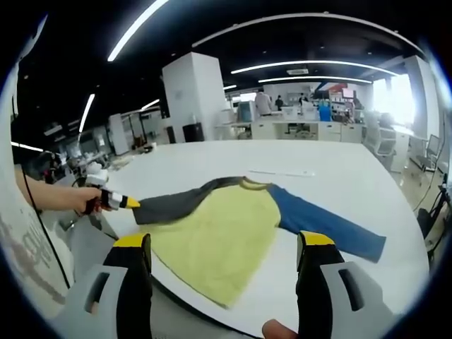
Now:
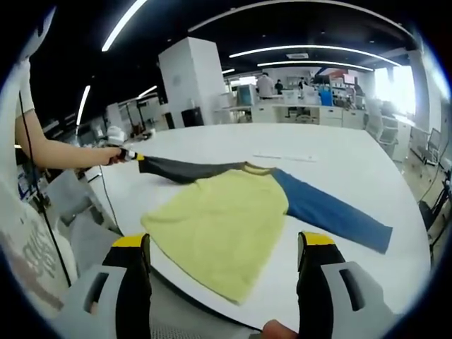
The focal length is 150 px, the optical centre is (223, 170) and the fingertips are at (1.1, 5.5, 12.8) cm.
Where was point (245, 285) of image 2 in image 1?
[235, 291]
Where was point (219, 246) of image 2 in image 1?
[213, 255]
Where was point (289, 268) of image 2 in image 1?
[278, 277]
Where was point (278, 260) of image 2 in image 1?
[268, 269]
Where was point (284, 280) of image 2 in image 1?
[273, 287]
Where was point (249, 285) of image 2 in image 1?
[239, 291]
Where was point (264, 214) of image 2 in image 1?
[257, 226]
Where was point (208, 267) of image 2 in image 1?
[201, 274]
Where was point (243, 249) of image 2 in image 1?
[235, 258]
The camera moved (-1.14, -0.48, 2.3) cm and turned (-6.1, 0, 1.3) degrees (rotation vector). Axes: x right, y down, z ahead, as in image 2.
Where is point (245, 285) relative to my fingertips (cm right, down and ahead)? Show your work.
Same point in image 1: (235, 291)
Lens distortion: too large to triangulate
Estimated depth: about 20.7 cm
Right of the camera: about 4.0 cm
Down from the camera: about 20.5 cm
From the fingertips = (right, down, depth) - fingertips = (4.0, 20.5, 20.7) - (1.1, 5.5, 12.8) = (2.9, 15.0, 7.9) cm
Between the fingers? no
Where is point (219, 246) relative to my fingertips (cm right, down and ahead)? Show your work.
Same point in image 1: (213, 255)
Lens distortion: too large to triangulate
Estimated depth: about 29.6 cm
Right of the camera: about -0.7 cm
Down from the camera: about 16.7 cm
From the fingertips = (right, down, depth) - fingertips = (-0.7, 16.7, 29.6) - (1.1, 5.5, 12.8) = (-1.8, 11.2, 16.8) cm
Between the fingers? no
